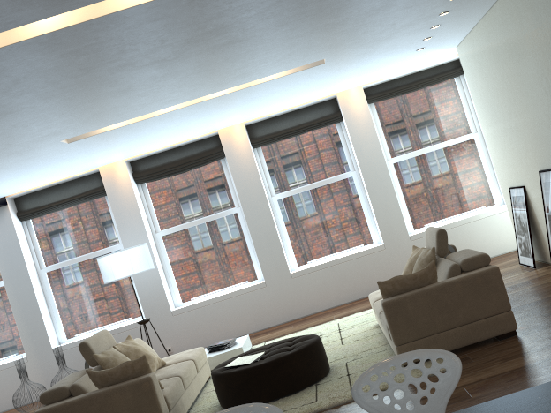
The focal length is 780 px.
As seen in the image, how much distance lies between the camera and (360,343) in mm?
7995

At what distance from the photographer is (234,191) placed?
39.4ft

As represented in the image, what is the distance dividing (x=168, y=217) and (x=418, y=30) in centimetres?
525

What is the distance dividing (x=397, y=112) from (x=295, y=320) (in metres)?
3.51

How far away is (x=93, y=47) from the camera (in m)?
5.46

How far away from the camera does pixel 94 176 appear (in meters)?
12.0

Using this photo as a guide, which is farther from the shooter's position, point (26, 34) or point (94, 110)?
point (94, 110)

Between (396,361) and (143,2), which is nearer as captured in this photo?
(396,361)

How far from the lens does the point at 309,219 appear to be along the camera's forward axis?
11.9 metres

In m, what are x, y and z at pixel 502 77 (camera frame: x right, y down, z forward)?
(2.59, -1.47, 8.76)

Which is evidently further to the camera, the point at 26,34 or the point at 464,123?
the point at 464,123

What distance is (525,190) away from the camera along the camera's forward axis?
9271 millimetres

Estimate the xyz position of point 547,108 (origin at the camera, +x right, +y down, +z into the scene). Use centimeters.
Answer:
(269, -96, 757)

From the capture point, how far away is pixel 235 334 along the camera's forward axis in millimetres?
11621

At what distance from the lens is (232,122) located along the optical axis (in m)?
11.1

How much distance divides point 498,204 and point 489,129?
203cm

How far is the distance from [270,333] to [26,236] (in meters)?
4.09

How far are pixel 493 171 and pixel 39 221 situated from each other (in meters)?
6.95

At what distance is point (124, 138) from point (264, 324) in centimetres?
363

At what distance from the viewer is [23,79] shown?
227 inches

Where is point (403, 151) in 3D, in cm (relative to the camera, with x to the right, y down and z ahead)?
(196, -84, 1187)

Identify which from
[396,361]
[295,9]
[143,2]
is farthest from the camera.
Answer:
[295,9]

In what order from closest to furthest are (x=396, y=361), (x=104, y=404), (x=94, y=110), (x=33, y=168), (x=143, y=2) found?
(x=396, y=361)
(x=143, y=2)
(x=104, y=404)
(x=94, y=110)
(x=33, y=168)
